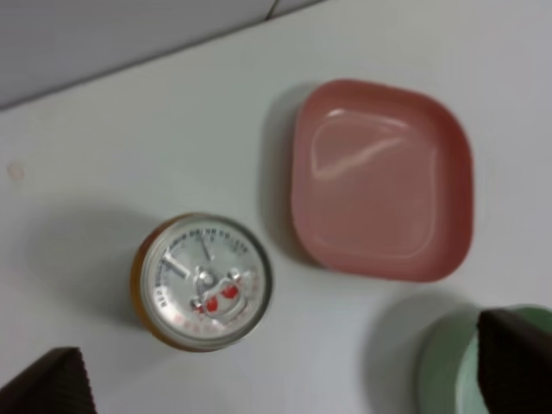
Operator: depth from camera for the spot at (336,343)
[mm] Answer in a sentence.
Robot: Relative to the camera, the spot at (336,343) sits at a depth of 331 mm.
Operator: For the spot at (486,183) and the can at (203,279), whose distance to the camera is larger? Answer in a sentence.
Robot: Depth comparison of the spot at (486,183) and the can at (203,279): the farther is the spot at (486,183).
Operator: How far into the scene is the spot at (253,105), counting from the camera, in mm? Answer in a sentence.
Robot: The spot at (253,105) has a depth from the camera of 340 mm.
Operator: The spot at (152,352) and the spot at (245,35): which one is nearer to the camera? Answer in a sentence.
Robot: In the depth comparison of the spot at (152,352) and the spot at (245,35), the closer one is the spot at (152,352).
